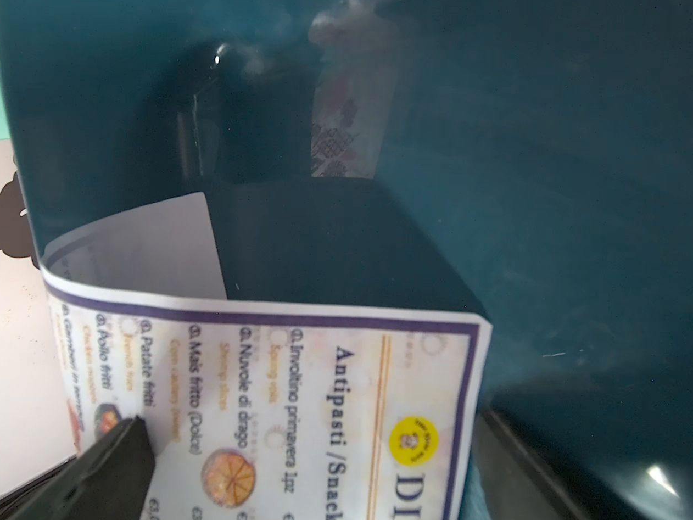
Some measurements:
Question: The gripper should point straight at the curled menu seen at (x=306, y=409). How far must it move in each in-plane direction?
Answer: 0.2 centimeters left, 0.6 centimeters up

